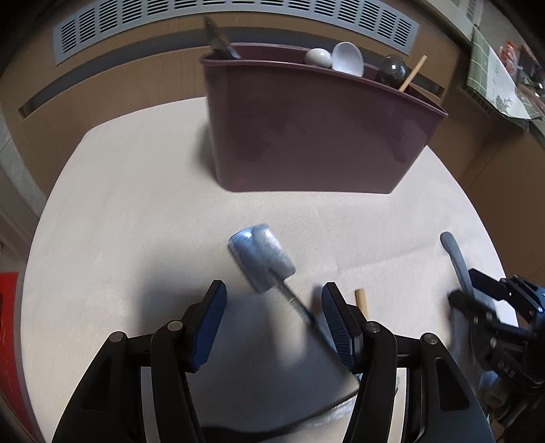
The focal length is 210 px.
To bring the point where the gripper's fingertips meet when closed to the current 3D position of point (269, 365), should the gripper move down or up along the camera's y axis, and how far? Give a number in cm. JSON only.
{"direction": "down", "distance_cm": 4.2}

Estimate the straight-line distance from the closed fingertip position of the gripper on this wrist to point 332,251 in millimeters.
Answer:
50

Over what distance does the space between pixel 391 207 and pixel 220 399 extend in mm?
209

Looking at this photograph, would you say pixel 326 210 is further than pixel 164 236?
Yes

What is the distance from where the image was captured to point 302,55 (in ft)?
0.428

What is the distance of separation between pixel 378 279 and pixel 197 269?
0.419 feet

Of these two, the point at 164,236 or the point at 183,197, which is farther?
the point at 183,197

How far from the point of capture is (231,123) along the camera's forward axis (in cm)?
11.4

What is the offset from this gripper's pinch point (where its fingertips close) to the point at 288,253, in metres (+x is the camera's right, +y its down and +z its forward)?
(0.010, -0.019, 0.012)

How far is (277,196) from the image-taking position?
170 millimetres

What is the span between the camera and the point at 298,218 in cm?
15.9

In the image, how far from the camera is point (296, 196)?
172 millimetres

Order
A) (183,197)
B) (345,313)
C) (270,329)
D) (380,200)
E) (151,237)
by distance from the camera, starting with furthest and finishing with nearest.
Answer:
(380,200) → (183,197) → (151,237) → (270,329) → (345,313)

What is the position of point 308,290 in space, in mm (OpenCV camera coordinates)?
(23, 39, 130)

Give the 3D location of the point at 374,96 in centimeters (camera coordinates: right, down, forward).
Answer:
(6.3, -8.3, 10.0)

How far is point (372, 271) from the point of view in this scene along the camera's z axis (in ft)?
0.465

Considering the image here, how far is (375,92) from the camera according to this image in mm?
97

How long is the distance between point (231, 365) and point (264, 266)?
2.55 inches

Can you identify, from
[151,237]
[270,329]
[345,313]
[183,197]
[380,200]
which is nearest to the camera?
[345,313]

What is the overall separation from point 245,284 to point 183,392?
0.281ft

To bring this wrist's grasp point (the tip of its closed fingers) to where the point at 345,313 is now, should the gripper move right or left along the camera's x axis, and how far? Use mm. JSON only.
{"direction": "right", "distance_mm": 33}

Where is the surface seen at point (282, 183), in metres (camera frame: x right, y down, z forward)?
(0.008, -0.038, 0.165)

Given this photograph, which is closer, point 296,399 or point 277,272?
point 296,399

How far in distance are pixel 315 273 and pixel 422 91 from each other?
0.454 m

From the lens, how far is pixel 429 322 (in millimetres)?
121

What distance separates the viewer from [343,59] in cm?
12.5

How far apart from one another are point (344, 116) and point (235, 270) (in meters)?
0.122
